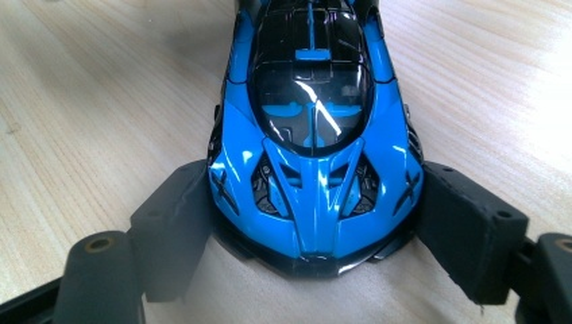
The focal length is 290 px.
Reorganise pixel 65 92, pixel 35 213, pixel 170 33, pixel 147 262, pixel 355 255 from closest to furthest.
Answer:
pixel 147 262 < pixel 355 255 < pixel 35 213 < pixel 65 92 < pixel 170 33

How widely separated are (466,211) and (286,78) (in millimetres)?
67

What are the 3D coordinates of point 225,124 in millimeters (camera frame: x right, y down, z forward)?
(-19, -12, 95)

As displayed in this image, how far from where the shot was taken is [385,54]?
0.112m

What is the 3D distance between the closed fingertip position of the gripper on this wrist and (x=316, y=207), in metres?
0.027

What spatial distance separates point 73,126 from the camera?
0.413 ft

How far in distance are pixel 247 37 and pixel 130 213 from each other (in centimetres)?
8.1

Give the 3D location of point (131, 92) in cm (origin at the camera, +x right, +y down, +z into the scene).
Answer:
(-7.1, -3.2, 13.5)

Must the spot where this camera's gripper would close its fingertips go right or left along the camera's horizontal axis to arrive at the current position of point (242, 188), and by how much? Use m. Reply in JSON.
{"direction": "left", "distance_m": 0.022}

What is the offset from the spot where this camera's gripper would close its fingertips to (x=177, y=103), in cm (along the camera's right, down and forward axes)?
(-5.7, -3.3, 1.9)

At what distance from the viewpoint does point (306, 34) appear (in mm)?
105

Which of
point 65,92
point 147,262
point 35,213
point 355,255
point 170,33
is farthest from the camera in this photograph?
point 170,33

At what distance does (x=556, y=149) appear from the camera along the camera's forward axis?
118mm

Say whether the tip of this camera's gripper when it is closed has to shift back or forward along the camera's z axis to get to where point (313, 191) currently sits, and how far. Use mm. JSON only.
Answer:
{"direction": "back", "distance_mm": 25}

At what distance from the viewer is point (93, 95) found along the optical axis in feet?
0.443

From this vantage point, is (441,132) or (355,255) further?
(441,132)

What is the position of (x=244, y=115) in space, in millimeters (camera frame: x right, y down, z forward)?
(-14, -15, 98)

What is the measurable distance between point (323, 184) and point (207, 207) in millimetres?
34

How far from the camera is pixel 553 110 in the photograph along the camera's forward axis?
0.129 m

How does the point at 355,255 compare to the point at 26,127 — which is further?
the point at 26,127

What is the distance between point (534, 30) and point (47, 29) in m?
0.264

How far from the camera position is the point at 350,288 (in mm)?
93

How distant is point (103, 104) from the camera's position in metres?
0.132

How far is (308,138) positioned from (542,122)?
108 millimetres

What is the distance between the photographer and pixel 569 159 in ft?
0.380

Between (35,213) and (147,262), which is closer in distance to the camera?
(147,262)

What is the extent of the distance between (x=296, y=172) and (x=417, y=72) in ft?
0.301
